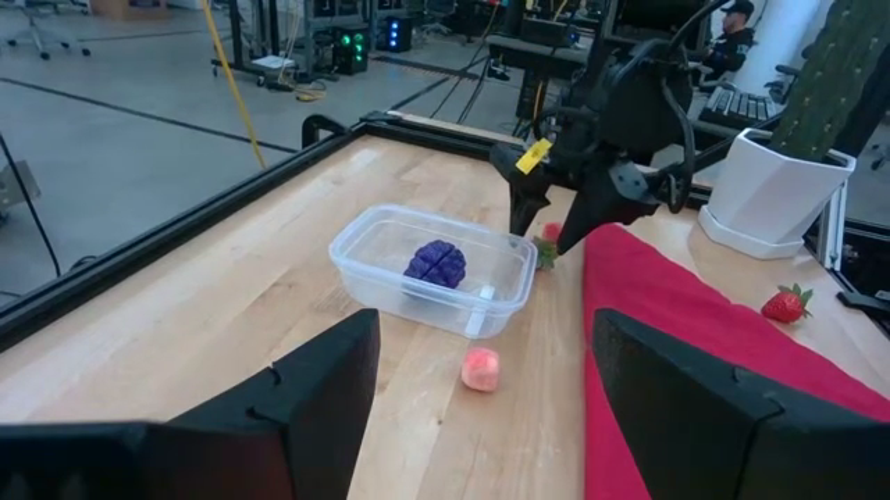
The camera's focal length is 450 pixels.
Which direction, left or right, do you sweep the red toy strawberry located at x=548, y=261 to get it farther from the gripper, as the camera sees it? right
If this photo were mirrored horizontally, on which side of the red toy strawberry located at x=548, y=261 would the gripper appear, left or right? right
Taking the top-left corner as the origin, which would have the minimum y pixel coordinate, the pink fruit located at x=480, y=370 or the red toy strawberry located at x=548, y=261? the red toy strawberry
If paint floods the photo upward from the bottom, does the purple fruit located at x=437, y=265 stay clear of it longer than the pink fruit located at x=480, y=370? yes
